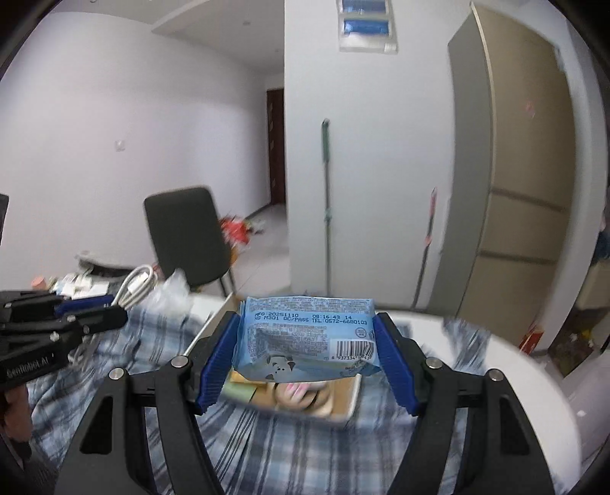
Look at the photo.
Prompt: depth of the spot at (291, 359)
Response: 0.10 m

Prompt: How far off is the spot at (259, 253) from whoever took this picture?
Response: 2.42 m

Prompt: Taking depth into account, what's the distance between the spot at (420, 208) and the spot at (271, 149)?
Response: 3.28 m

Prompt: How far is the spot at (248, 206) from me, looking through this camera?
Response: 3.45 m

